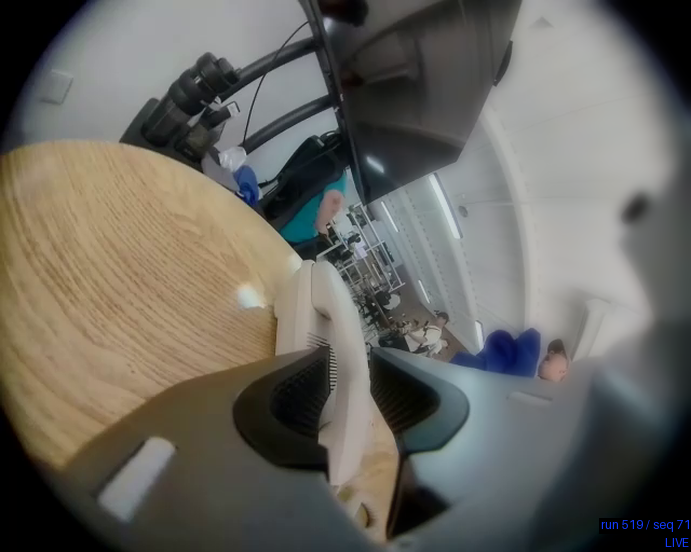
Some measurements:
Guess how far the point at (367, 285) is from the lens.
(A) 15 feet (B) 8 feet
(A) 15 feet
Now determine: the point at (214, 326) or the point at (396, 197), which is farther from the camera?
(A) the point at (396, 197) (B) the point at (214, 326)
(A) the point at (396, 197)
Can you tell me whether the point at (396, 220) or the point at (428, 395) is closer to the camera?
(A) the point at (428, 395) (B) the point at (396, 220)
(A) the point at (428, 395)
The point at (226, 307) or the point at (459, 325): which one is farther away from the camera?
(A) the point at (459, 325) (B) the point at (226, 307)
(A) the point at (459, 325)
